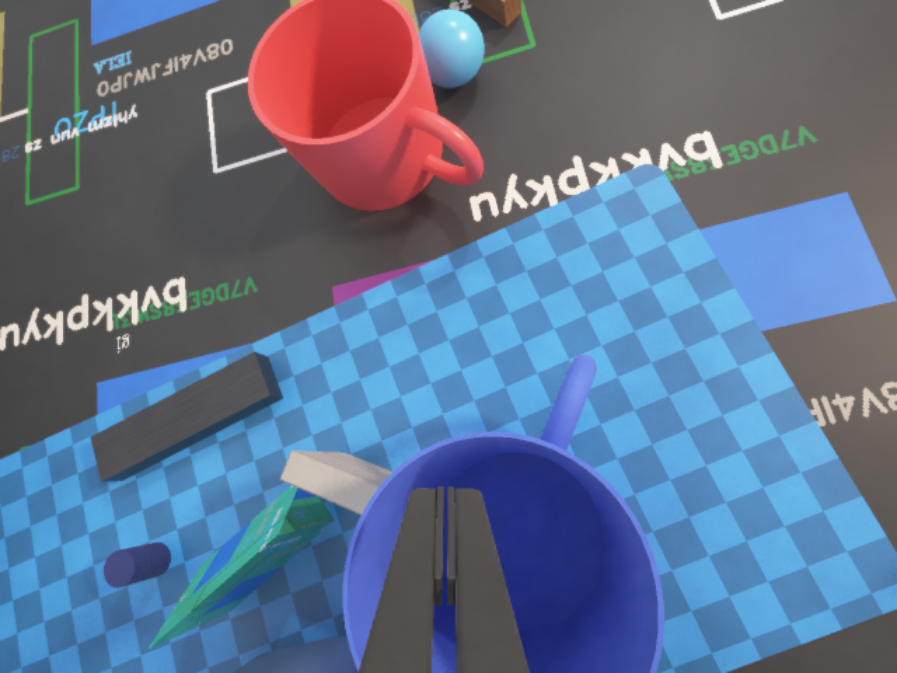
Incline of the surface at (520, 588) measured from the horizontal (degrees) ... 0
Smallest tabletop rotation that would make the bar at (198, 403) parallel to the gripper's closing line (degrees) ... 26
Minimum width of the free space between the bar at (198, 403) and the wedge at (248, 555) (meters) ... 0.047
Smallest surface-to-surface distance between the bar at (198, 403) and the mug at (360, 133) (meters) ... 0.107
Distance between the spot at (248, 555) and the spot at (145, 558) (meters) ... 0.092
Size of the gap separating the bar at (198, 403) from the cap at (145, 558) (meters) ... 0.043
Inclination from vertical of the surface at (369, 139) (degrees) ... 0
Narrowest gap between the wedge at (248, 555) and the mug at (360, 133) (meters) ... 0.167
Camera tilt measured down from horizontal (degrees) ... 73
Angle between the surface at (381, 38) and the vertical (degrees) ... 2
